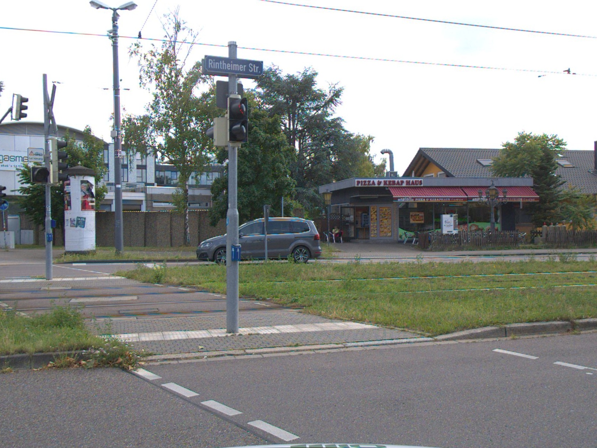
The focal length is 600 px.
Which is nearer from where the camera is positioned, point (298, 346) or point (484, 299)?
point (298, 346)

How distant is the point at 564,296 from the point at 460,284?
3.18 meters

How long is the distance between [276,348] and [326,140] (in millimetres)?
56236

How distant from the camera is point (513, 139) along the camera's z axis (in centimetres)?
4181

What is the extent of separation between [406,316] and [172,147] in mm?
28883

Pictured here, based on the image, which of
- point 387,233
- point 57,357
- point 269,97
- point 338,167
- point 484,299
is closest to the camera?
point 57,357

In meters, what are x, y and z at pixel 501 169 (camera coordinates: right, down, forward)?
(14.00, -3.60, 41.31)

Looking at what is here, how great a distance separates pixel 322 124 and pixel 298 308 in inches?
2087

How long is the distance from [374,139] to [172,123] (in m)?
45.8

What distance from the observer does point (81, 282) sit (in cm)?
1547

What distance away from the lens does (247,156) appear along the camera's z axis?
32808 millimetres

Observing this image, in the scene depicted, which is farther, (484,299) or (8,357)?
(484,299)

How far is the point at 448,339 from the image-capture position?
748cm

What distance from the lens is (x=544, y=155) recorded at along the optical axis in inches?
1538

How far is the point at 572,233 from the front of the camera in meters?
35.2

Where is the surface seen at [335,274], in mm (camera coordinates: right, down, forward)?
(1012, 1302, 16300)

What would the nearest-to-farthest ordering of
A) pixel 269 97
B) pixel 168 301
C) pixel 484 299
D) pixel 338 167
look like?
pixel 484 299, pixel 168 301, pixel 338 167, pixel 269 97

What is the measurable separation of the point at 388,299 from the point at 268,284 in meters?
3.25

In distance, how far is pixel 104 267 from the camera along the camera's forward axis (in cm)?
2142

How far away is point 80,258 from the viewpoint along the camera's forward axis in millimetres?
25561

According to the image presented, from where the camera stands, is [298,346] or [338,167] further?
[338,167]

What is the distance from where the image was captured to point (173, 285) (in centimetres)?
1504

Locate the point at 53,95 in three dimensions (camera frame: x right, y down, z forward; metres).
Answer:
(-6.48, -3.23, 16.00)
